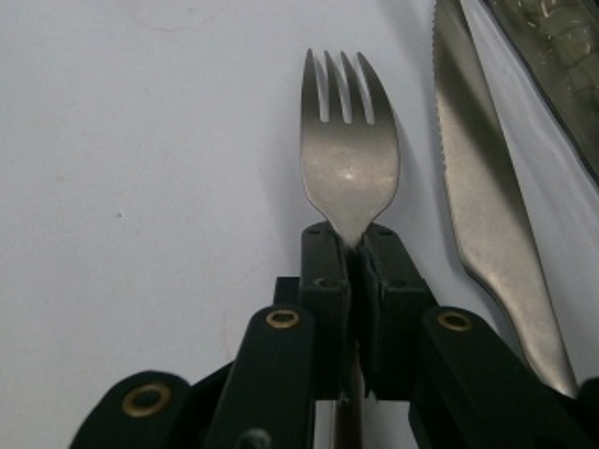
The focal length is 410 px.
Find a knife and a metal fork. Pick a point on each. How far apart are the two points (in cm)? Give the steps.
Knife: at (498, 257), depth ≈ 10.9 cm
Metal fork: at (347, 146), depth ≈ 9.6 cm
Offset in the image plane ≈ 5.0 cm
Depth offset = 10.9 − 9.6 = 1.3 cm
Straight-line distance = √(offset in the image plane² + depth offset²) = √(5.0² + 1.3²) = 5.2 cm
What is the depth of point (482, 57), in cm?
12.6
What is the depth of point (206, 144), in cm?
12.0
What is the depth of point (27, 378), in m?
0.103
